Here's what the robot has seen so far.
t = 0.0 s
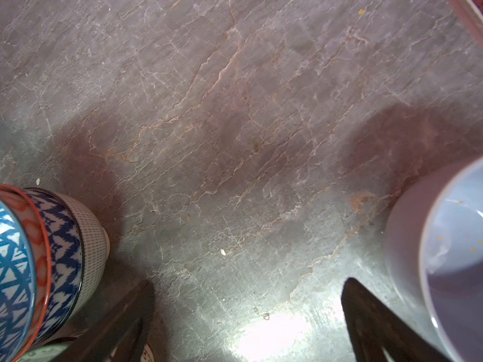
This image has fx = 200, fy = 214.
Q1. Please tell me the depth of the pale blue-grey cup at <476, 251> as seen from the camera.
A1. 5.9 inches.

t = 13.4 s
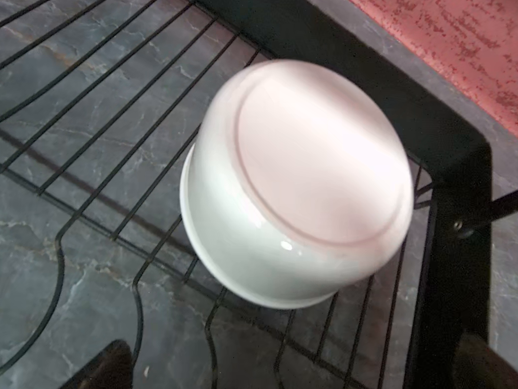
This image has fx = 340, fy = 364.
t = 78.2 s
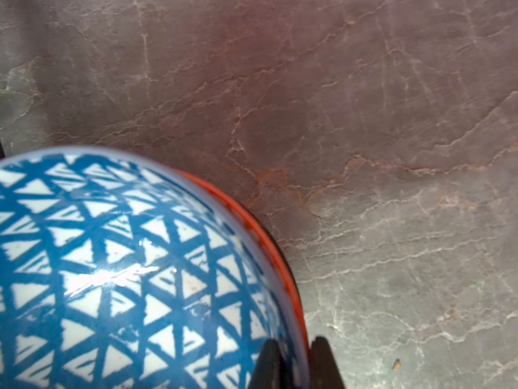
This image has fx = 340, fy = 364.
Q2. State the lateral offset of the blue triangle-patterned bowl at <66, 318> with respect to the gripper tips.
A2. 3.0 inches left.

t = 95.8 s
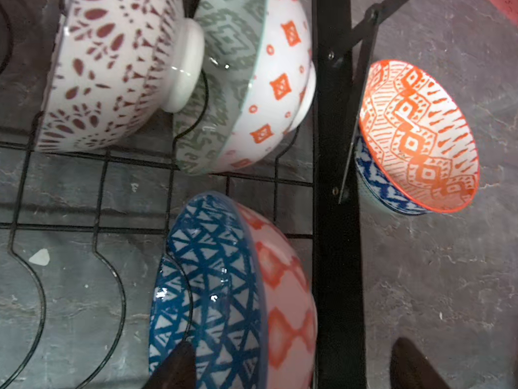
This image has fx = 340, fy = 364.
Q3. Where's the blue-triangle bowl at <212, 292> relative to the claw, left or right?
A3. Left.

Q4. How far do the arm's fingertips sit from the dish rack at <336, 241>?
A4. 5.1 inches.

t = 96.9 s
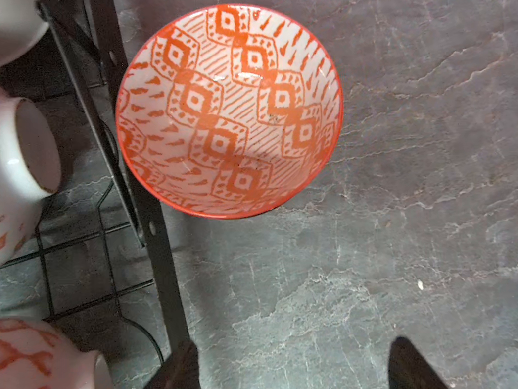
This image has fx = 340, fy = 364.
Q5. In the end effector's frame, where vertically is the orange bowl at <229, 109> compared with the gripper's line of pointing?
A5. 0.8 inches up.

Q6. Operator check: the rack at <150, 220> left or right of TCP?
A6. Left.

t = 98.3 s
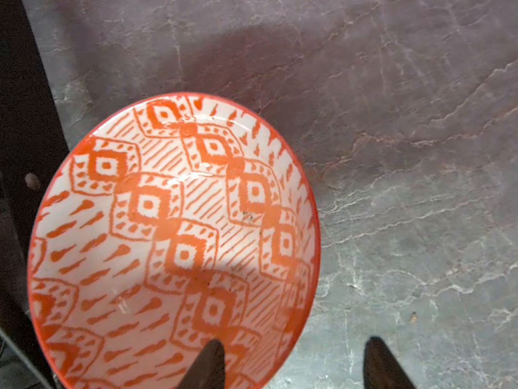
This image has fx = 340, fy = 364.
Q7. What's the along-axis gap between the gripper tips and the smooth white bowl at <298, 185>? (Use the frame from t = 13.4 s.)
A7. 2.1 inches.

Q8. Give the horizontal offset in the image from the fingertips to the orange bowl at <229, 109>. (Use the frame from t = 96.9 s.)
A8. 1.5 inches left.

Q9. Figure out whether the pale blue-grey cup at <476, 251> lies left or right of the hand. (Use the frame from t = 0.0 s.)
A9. Right.

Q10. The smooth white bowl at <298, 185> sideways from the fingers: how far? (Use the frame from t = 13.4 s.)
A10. 0.2 inches right.

